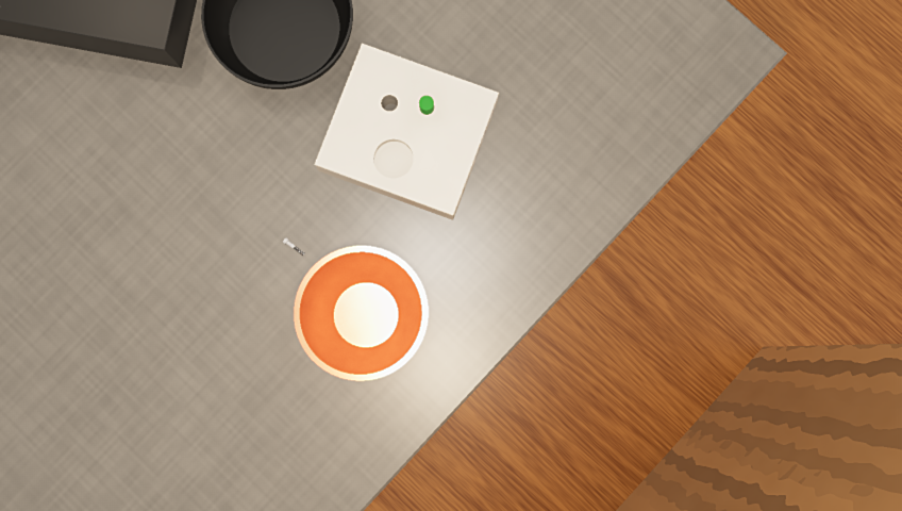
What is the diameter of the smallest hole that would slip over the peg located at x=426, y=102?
1.1 centimeters
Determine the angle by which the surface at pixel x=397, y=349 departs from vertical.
28 degrees
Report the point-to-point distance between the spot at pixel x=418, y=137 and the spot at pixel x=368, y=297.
12.7 centimeters
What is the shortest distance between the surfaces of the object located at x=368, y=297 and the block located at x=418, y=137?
4.6 centimeters
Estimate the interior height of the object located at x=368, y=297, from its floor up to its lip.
3.8 centimeters
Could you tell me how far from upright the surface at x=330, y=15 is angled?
90 degrees
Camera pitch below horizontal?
84 degrees
